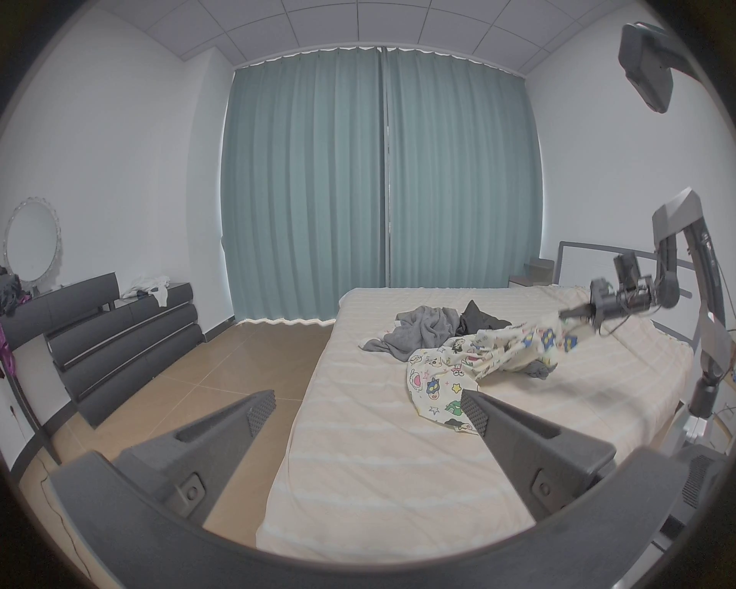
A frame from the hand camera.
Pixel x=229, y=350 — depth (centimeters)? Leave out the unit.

137.8

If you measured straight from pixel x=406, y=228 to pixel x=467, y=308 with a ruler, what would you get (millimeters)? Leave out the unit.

1196

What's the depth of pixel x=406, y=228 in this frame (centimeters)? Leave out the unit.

169.2

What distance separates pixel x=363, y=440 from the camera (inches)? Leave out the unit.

12.8

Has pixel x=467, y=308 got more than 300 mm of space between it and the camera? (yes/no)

Yes

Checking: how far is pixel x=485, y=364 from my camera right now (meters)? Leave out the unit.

0.449

